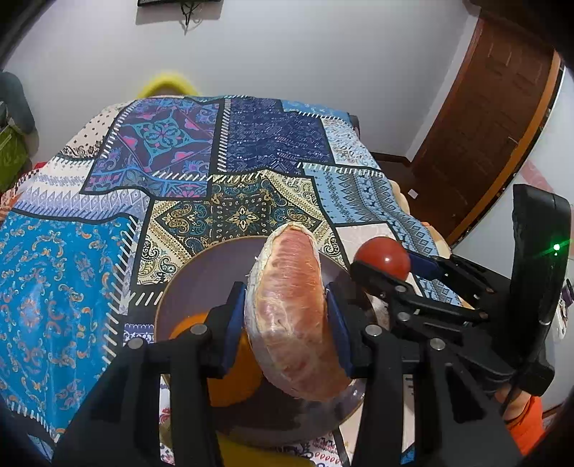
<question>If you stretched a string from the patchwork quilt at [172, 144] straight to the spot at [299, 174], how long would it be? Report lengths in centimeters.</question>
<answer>21.3</answer>
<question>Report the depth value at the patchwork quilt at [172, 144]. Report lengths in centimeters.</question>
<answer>30.1</answer>
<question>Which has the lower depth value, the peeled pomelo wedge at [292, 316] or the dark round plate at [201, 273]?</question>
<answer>peeled pomelo wedge</answer>
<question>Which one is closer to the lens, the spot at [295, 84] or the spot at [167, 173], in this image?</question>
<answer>spot at [167, 173]</answer>
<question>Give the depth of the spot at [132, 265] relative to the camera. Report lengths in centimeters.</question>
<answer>17.7</answer>
